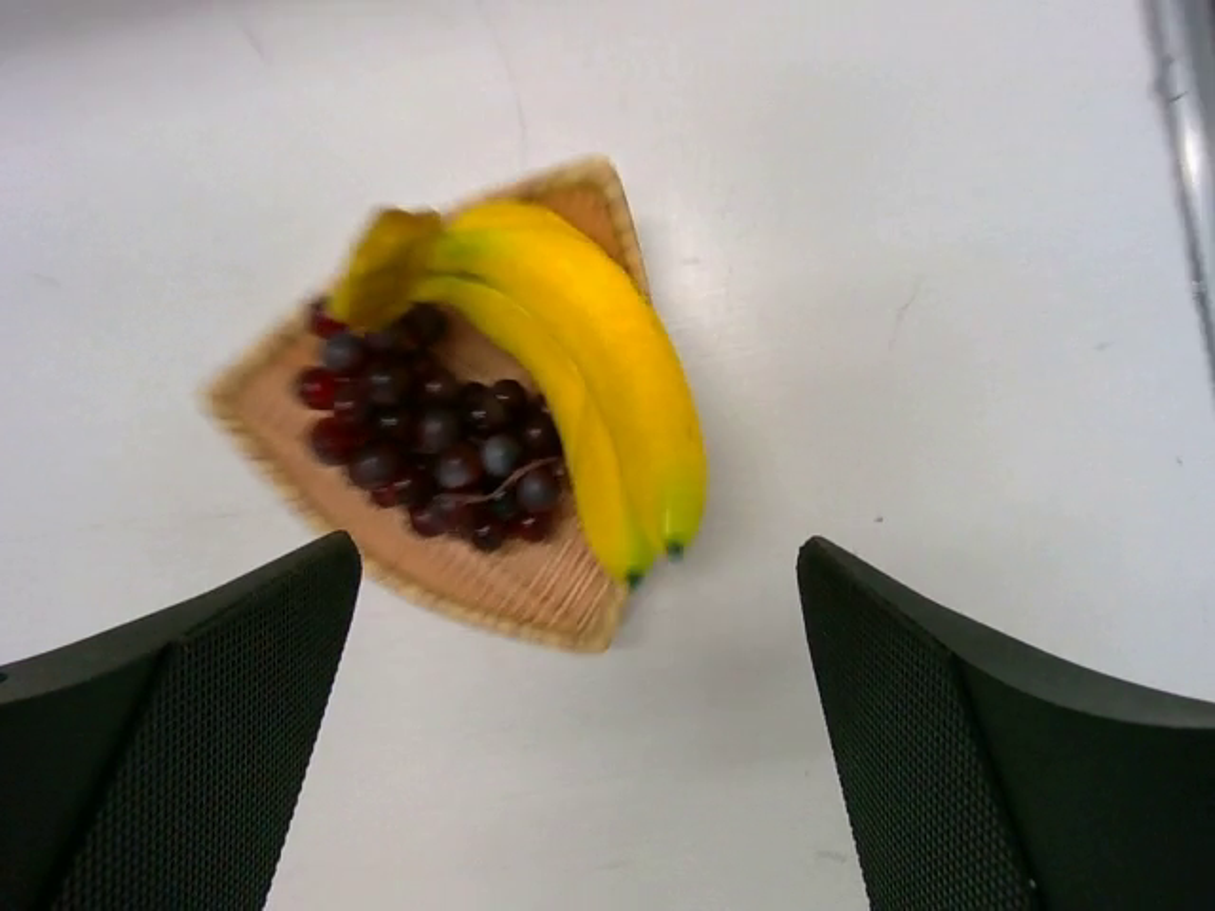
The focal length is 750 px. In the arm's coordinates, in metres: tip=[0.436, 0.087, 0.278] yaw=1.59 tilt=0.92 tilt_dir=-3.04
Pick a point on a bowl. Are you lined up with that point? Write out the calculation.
Bowl: at (257, 407)
Spot straight below the gripper: (635, 518)
Gap right in the picture ≈ -0.205 m
Gap up in the picture ≈ 0.054 m
Picture right, in the arm's axes = (cos(yaw), sin(yaw)) = (cos(1.59), sin(1.59)) = (-0.019, 1.000)
Picture up, in the arm's axes = (-sin(yaw), cos(yaw)) = (-1.000, -0.019)
Move = gap right × picture right + gap up × picture up = -0.205 × (-0.019, 1.000) + 0.054 × (-1.000, -0.019) = (-0.050, -0.206) m
Target = tip + move = (0.436, 0.087) + (-0.050, -0.206) = (0.386, -0.119) m
Length of the move = √((-0.050)² + (-0.206)²) = 0.212 m
Lined up (within 0.02 m)? 0.212 ≥ 0.02, so no
